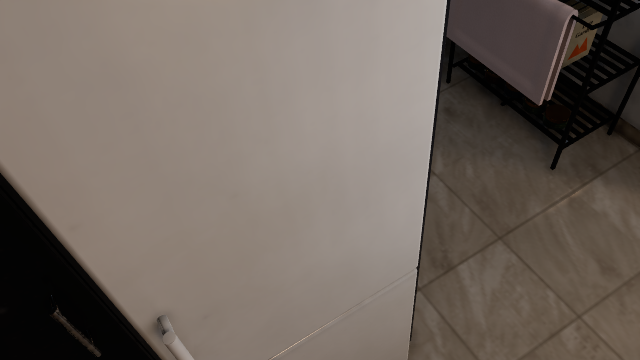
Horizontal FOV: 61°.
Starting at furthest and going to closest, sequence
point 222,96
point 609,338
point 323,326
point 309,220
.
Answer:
point 609,338
point 323,326
point 309,220
point 222,96

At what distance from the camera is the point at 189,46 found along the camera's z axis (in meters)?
0.581

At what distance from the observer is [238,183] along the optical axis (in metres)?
0.770

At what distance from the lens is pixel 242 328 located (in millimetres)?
1059

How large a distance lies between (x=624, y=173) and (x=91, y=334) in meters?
2.188

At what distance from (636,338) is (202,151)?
1.800m

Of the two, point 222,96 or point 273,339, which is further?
point 273,339

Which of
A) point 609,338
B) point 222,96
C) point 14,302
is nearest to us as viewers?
point 222,96

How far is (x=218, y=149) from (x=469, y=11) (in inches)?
70.04

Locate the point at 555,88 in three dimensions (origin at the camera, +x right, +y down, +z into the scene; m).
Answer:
(1.077, -0.418, 2.482)

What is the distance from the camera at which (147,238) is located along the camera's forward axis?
0.744 meters

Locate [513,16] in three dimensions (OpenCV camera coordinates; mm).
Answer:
(710, -600, 1992)

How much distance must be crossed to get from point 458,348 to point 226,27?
1.617 metres

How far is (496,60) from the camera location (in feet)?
7.170

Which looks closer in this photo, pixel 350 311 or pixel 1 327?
pixel 1 327

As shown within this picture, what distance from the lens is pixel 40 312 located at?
83.5 centimetres

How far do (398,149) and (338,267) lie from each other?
0.996 ft

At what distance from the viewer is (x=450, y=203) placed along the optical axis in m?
2.278

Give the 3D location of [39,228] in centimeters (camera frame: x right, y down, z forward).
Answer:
(-39.0, 6.7, 75.5)

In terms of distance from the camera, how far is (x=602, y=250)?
208.3 centimetres

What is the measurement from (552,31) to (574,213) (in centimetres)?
76.4

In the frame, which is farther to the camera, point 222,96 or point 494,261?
point 494,261

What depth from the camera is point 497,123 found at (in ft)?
8.320
